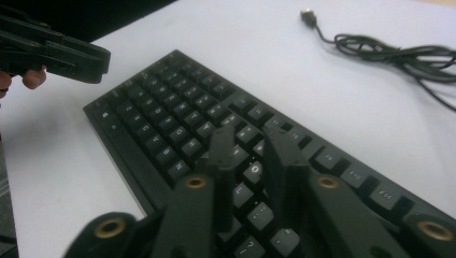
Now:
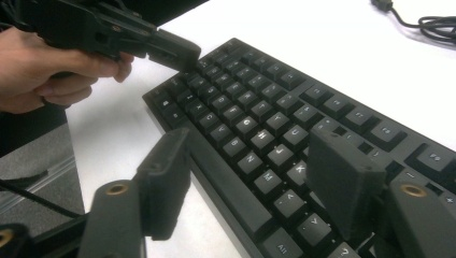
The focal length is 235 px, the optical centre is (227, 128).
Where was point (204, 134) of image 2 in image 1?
[140, 145]
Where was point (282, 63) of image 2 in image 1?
[216, 75]
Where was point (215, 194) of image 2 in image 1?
[146, 201]
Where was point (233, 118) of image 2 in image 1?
[168, 128]
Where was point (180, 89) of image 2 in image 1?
[120, 101]
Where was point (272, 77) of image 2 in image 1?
[206, 89]
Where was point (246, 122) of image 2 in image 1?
[179, 131]
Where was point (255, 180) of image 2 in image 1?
hidden
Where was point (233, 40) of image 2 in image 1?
[175, 52]
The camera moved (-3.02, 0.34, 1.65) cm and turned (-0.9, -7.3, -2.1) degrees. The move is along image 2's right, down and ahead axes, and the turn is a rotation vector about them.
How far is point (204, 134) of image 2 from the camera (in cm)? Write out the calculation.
Same point in image 1: (140, 145)
Lens distortion: small
Without the rotation = (140, 145) rotated by (0.9, 7.3, 2.1) degrees = (172, 138)
Shift in x = 172 - 204 = -32 px
Pixels from centre = 172 - 227 = -55 px
Depth = (focal length · move right - pixels from centre · move ahead) / shift = (235 · (-3.02) - (-55) · 1.65) / (-32) = (-709.7 - (-90.75)) / (-32) = -618.95 / (-32) = 19.3 cm
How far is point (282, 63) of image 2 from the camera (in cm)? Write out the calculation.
Same point in image 1: (216, 75)
Lens distortion: small
Without the rotation = (216, 75) rotated by (0.9, 7.3, 2.1) degrees = (248, 71)
Shift in x = 248 - 282 = -34 px
Pixels from centre = 248 - 227 = 21 px
Depth = (focal length · move right - pixels from centre · move ahead) / shift = (235 · (-3.02) - 21 · 1.65) / (-34) = (-709.7 - 34.65) / (-34) = -744.35 / (-34) = 21.9 cm
